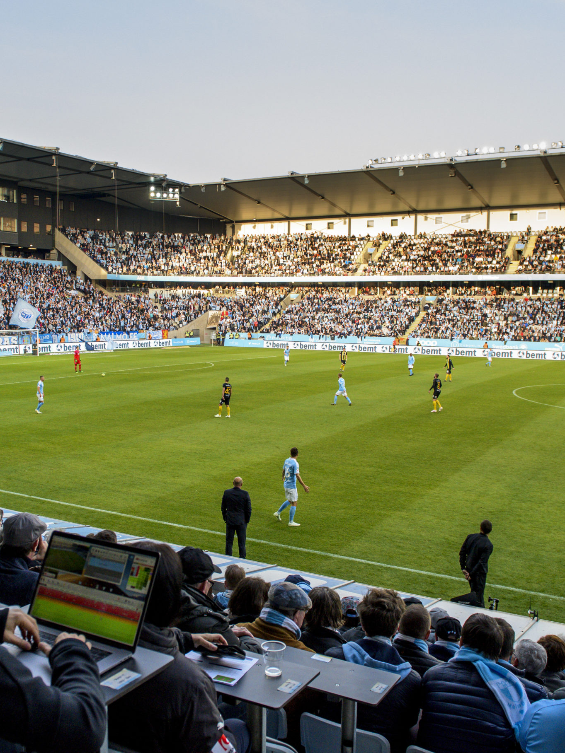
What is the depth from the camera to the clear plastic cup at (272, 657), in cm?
375.8
